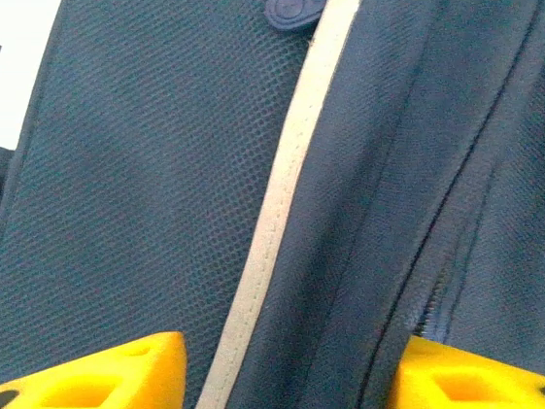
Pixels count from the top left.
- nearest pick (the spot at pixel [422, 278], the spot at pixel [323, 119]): the spot at pixel [422, 278]
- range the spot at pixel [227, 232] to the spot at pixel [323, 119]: 0.042 m
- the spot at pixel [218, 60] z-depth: 0.120 m
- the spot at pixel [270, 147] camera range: 0.108 m
